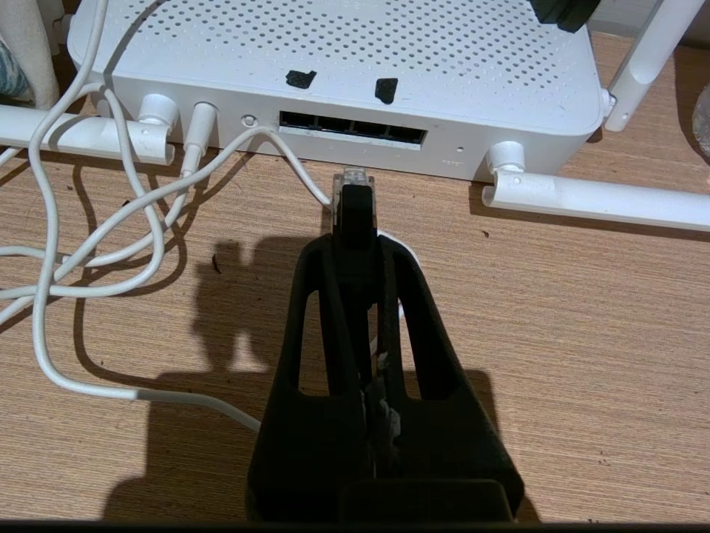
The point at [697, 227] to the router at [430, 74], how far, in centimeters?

roughly 11.6 cm

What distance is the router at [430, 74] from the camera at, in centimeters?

Roughly 17.5 cm from the viewpoint.

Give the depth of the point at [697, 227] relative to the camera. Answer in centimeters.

The point at [697, 227] sits about 18.9 cm away.

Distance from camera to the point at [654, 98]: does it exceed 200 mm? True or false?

True

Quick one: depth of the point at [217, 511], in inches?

Roughly 5.5 in from the viewpoint.

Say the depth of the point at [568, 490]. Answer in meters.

Roughly 0.163 m from the viewpoint.

